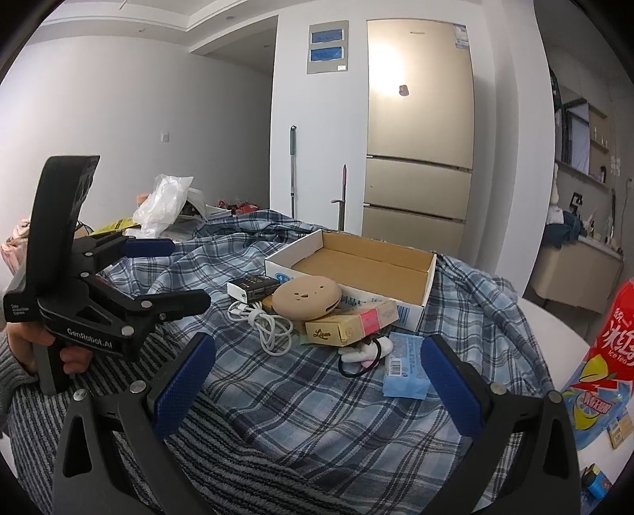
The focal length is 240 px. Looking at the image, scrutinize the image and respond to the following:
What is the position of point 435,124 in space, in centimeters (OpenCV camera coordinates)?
(55.6, -64.9, 89.6)

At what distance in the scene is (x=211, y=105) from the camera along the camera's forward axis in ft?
7.91

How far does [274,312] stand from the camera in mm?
308

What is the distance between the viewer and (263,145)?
350.0 centimetres

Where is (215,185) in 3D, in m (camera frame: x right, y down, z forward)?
(-1.340, -1.065, 2.946)

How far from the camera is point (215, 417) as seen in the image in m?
0.15

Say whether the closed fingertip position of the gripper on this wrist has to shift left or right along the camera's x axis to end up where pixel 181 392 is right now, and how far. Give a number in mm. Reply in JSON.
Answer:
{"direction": "left", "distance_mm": 50}

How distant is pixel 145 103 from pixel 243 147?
1677 millimetres

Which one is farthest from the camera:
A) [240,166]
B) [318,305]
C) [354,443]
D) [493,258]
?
[240,166]

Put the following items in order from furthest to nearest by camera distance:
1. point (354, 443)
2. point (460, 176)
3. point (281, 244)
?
point (460, 176), point (281, 244), point (354, 443)

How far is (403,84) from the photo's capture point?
34.39 inches

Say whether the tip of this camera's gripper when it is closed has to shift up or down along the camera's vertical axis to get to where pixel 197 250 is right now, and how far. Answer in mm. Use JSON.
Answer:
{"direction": "up", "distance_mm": 65}

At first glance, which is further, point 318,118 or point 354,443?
point 318,118

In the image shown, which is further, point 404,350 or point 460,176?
point 460,176

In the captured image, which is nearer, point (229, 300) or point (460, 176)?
point (229, 300)

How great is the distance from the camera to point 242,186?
3.39 metres

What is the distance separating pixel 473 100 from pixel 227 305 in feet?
4.13

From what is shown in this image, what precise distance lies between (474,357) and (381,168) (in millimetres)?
1058

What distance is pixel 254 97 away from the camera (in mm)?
2979

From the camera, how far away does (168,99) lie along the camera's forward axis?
6.079 ft

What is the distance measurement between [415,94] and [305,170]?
3.614 feet

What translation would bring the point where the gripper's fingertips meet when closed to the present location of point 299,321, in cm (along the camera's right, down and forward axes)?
(-1.9, 2.6, 13.4)

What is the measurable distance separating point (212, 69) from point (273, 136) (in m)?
1.77

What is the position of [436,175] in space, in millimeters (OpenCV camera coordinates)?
(566, -421, 992)

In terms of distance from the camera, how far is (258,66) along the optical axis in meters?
2.69

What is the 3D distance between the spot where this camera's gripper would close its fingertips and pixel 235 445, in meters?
0.11

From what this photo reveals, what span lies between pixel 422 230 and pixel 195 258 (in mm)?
1036
